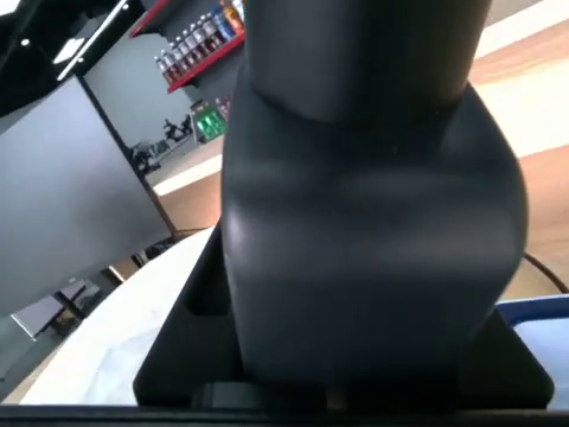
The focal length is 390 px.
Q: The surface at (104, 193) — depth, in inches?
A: 24.3in
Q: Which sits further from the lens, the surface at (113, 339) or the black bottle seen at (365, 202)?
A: the surface at (113, 339)
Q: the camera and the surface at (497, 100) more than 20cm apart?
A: yes
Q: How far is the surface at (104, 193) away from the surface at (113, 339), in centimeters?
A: 33.7cm
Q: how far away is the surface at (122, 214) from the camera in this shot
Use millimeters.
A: 622mm
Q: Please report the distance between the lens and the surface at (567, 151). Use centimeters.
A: 39.4cm
